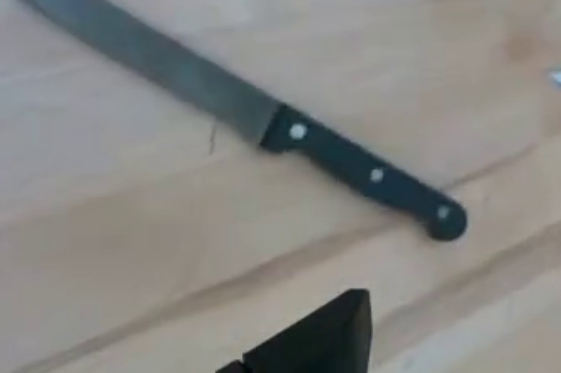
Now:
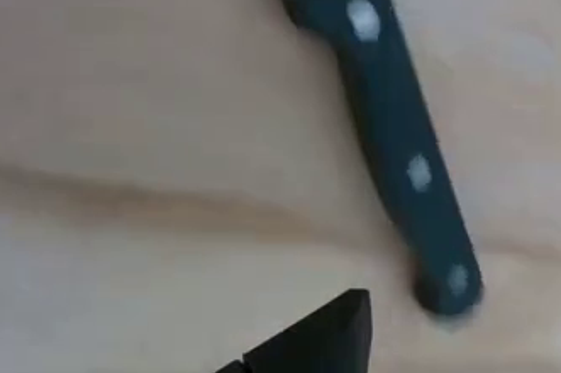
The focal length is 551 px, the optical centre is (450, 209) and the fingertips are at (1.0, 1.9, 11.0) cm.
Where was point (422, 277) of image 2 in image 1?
[430, 223]
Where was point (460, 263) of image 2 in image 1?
[440, 204]
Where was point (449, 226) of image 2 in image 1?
[417, 190]
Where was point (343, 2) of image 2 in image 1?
[287, 131]
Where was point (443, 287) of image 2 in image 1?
[438, 222]
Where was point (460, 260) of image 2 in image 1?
[438, 203]
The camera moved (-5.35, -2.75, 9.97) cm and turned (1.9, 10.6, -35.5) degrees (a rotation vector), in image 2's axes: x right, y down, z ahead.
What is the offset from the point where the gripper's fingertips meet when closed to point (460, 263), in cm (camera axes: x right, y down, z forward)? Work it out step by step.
Same point in image 1: (440, 204)
Lens distortion: small
Without the rotation = (440, 204) rotated by (-1.9, -10.6, 35.5) degrees = (342, 185)
Parallax in x = 342 - 460 = -118 px
Pixels from centre = 342 - 450 = -108 px
Depth = (focal length * move right - pixels from centre * move ahead) / parallax = (551 * (-5.35) - (-108) * 9.97) / (-118) = (-2947.85 - (-1076.76)) / (-118) = -1871.09 / (-118) = 15.9 cm
Right of the camera = (x - centre x) * depth / focal length = (460 - 450) * 15.9 / 551 = 0.3 cm
Down from the camera = (y - centre y) * depth / focal length = (263 - 209) * 15.9 / 551 = 1.6 cm
From the fingertips = (right, down, depth) - fingertips = (0.3, 1.6, 15.9) - (1.0, 1.9, 11.0) = (-0.7, -0.3, 4.9) cm
Is that point where the fingertips would close? no
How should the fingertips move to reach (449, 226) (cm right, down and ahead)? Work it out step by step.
Same point in image 1: (417, 190)
Lens distortion: small
Without the rotation = (417, 190) rotated by (-1.9, -10.6, 35.5) degrees = (331, 160)
Parallax in x = 331 - 449 = -118 px
Pixels from centre = 331 - 450 = -119 px
Depth = (focal length * move right - pixels from centre * move ahead) / parallax = (551 * (-5.35) - (-119) * 9.97) / (-118) = (-2947.85 - (-1186.43)) / (-118) = -1761.42 / (-118) = 14.9 cm
Right of the camera = (x - centre x) * depth / focal length = (449 - 450) * 14.9 / 551 = 0.0 cm
Down from the camera = (y - centre y) * depth / focal length = (226 - 209) * 14.9 / 551 = 0.5 cm
From the fingertips = (right, down, depth) - fingertips = (0.0, 0.5, 14.9) - (1.0, 1.9, 11.0) = (-1.0, -1.4, 3.9) cm
Is that point where the fingertips would close? no
